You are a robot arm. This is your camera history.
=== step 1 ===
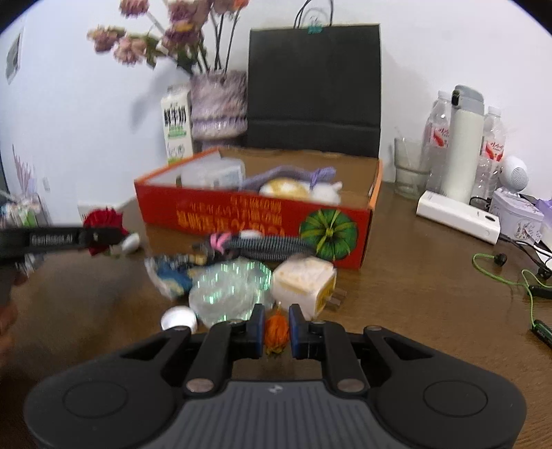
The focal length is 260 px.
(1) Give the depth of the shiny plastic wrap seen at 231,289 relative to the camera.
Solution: Somewhere near 18.1 centimetres.
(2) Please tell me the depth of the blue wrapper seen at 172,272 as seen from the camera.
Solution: Estimated at 21.3 centimetres.
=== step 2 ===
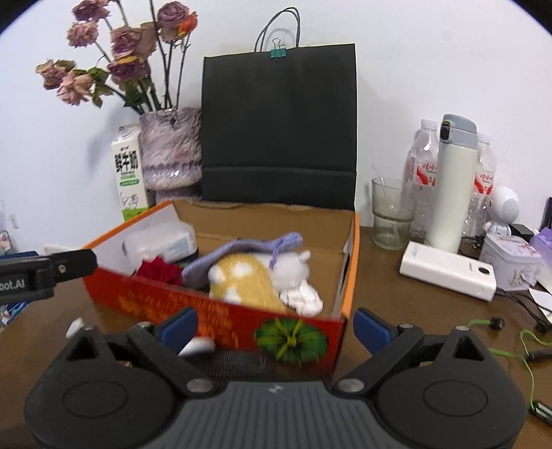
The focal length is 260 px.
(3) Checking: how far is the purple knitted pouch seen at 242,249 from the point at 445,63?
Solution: It comes to 52.1 centimetres.
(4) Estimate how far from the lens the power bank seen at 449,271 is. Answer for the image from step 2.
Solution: I'd say 29.0 centimetres.
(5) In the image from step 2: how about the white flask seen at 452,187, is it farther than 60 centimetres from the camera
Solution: No
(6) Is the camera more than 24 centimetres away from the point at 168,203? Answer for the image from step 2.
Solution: Yes
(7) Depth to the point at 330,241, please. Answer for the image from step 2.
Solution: 38.9 centimetres from the camera.
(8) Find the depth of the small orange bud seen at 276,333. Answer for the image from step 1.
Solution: 11.8 centimetres from the camera.
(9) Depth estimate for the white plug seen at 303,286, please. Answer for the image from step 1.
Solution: Close to 19.5 centimetres.
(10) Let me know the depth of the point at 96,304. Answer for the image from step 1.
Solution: Close to 21.9 centimetres.
